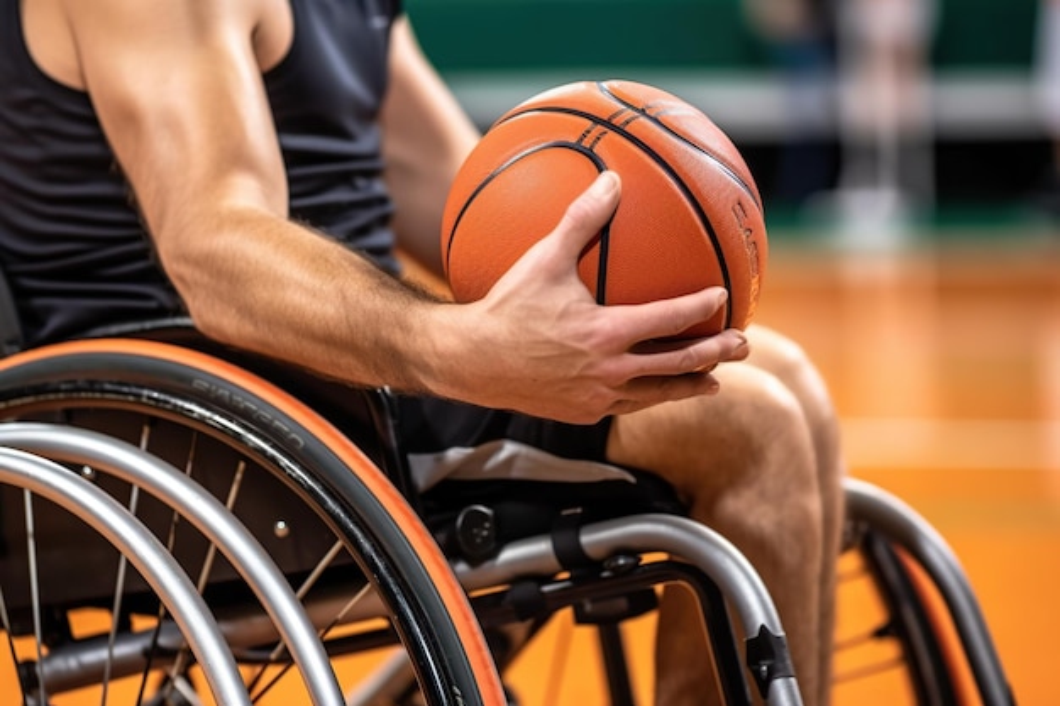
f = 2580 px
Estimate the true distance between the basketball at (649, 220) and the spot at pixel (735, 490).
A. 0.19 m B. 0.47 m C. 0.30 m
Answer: C
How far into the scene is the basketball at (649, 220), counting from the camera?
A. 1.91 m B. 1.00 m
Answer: A
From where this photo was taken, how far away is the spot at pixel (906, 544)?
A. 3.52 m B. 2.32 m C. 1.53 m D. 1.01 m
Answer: B
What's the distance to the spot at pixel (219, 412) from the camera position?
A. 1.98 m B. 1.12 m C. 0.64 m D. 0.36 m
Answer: A
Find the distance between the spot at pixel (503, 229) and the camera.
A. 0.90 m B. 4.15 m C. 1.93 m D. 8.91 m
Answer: C
